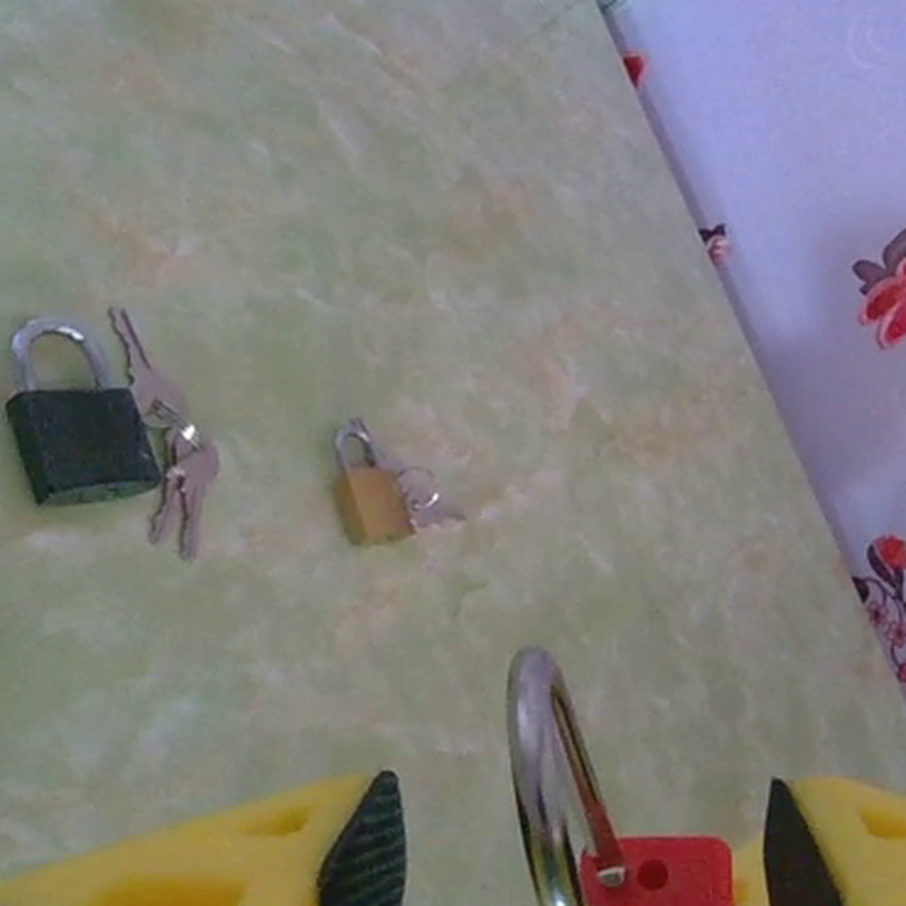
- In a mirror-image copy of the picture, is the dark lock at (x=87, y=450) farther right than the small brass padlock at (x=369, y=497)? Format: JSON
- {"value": "yes"}
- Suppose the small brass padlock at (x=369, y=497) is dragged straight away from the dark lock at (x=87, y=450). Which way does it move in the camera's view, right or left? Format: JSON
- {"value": "right"}
